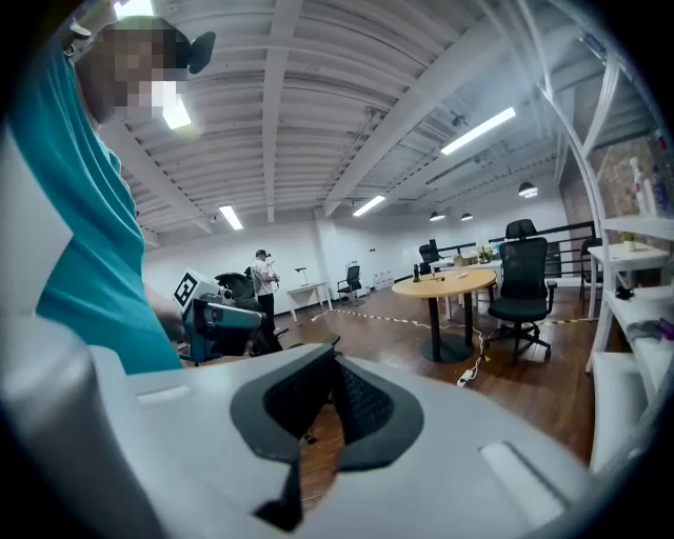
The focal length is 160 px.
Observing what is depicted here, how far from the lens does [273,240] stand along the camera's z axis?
4.20 m

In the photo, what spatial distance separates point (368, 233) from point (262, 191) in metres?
3.17

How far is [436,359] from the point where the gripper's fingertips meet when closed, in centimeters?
164.9

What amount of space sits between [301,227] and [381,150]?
2.95 meters

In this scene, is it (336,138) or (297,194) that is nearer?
(336,138)

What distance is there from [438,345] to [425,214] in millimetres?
5485

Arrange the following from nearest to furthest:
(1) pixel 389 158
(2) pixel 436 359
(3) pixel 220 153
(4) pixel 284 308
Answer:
(2) pixel 436 359
(3) pixel 220 153
(1) pixel 389 158
(4) pixel 284 308

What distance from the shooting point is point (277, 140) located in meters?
1.99

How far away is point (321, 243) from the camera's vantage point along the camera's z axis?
4.41m

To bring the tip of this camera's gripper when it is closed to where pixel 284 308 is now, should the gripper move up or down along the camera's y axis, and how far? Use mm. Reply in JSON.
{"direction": "down", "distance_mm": 1108}

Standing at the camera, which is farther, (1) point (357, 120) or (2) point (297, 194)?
(2) point (297, 194)

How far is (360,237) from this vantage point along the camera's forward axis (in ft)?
15.52

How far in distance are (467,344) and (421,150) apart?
3.50 meters

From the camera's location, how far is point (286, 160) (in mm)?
2478

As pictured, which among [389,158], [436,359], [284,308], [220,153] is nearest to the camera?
[436,359]

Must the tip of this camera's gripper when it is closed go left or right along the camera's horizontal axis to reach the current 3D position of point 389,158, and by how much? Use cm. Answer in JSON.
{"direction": "right", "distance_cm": 110.8}

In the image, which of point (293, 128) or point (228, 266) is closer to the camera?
point (293, 128)

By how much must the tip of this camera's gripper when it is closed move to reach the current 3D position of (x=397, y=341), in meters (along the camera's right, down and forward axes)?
(0.752, 0.853, 1.611)

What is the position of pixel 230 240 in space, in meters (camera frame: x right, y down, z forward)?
(-2.897, -0.703, 3.870)

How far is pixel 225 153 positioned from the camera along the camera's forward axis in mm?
1874

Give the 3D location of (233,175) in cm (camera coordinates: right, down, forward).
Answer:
(-189.6, -169.0, 240.8)

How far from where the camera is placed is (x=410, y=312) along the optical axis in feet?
7.89

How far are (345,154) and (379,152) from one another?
2.312 ft

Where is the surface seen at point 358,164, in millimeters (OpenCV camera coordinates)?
(445, -1936, 2704)

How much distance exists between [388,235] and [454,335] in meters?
3.96

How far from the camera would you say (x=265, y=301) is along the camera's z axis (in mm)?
2673

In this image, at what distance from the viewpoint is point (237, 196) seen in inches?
118.94
